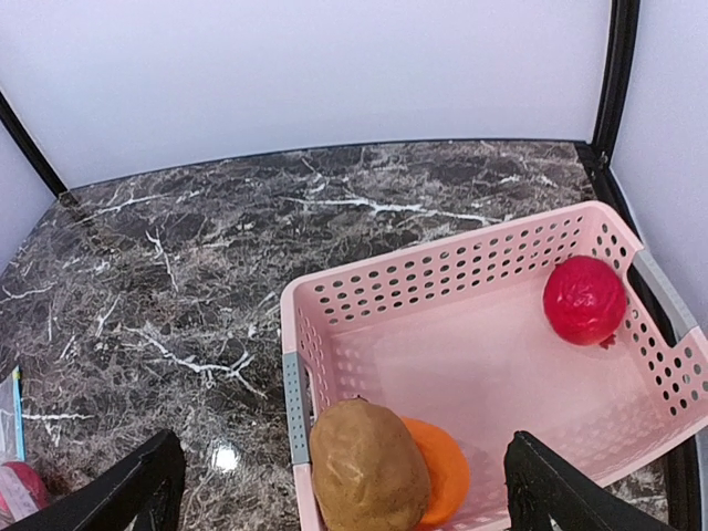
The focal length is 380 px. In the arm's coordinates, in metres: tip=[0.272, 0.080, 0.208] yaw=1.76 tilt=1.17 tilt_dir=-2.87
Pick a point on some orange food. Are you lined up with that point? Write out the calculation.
Orange food: at (448, 469)
Where the gripper would land, going straight down: (382, 494)
Gap right in the image ≈ 0.037 m
Gap up in the image ≈ 0.018 m
Image right, in the arm's axes = (cos(yaw), sin(yaw)) = (cos(1.76), sin(1.76)) = (-0.188, 0.982)
Image up, in the arm's axes = (-sin(yaw), cos(yaw)) = (-0.982, -0.188)
Move = gap right * image right + gap up * image up = 0.037 * (-0.188, 0.982) + 0.018 * (-0.982, -0.188) = (-0.025, 0.033) m
New position = tip + move = (0.272, 0.080) + (-0.025, 0.033) = (0.247, 0.113) m
Length of the move = sqrt((-0.025)^2 + 0.033^2) = 0.041 m
Lined up (within 0.02 m)? 0.041 >= 0.02, so no
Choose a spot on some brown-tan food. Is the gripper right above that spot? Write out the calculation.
Brown-tan food: at (370, 472)
Where the gripper would land, going straight down: (382, 494)
Gap right in the image ≈ -0.005 m
Gap up in the image ≈ 0.011 m
Image right, in the arm's axes = (cos(yaw), sin(yaw)) = (cos(1.76), sin(1.76)) = (-0.188, 0.982)
Image up, in the arm's axes = (-sin(yaw), cos(yaw)) = (-0.982, -0.188)
Move = gap right * image right + gap up * image up = -0.005 * (-0.188, 0.982) + 0.011 * (-0.982, -0.188) = (-0.010, -0.007) m
New position = tip + move = (0.272, 0.080) + (-0.010, -0.007) = (0.262, 0.073) m
Length of the move = sqrt((-0.010)^2 + (-0.007)^2) = 0.012 m
Lined up (within 0.02 m)? 0.012 < 0.02, so yes
